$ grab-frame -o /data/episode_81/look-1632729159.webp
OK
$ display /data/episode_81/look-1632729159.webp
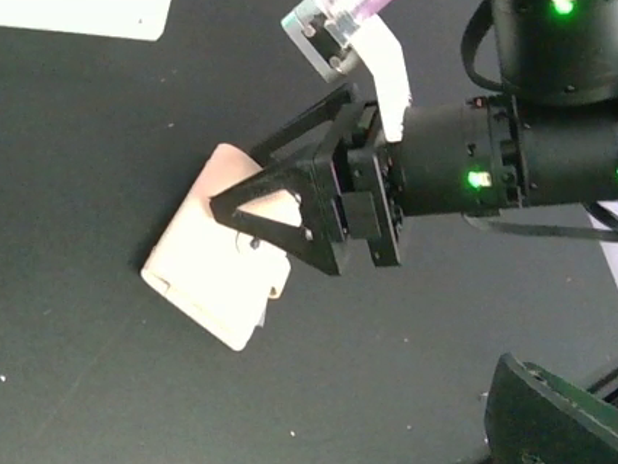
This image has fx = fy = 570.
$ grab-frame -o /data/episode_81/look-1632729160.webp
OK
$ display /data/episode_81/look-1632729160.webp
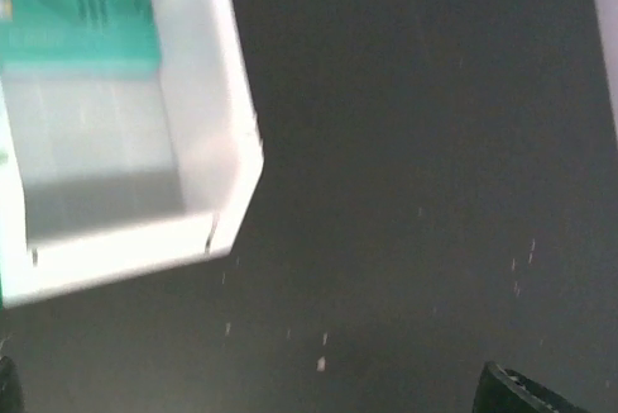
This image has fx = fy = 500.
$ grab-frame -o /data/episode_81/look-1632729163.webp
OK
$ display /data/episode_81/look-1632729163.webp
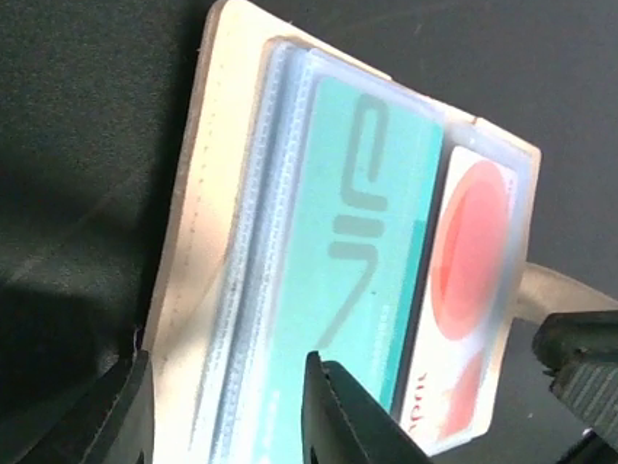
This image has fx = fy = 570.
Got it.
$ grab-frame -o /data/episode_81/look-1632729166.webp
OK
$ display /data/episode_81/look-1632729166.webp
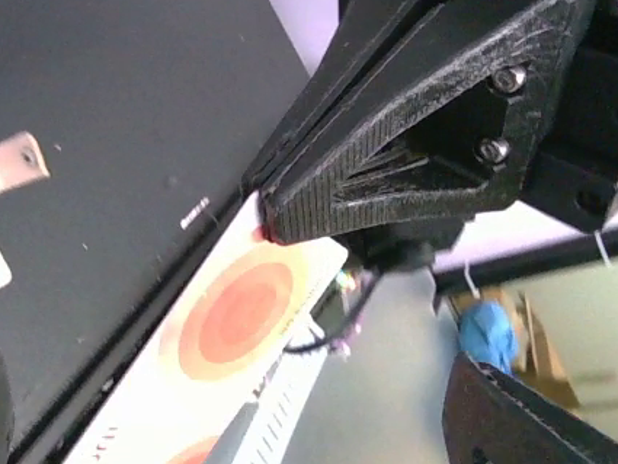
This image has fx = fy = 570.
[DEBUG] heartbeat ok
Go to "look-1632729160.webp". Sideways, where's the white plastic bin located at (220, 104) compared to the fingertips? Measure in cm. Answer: 1.6 left
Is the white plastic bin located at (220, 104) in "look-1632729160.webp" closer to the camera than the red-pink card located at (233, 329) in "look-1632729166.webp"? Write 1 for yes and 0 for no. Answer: 0
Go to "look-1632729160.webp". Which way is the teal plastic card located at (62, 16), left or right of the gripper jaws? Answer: left
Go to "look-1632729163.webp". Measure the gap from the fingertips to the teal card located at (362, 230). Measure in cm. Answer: 4.9
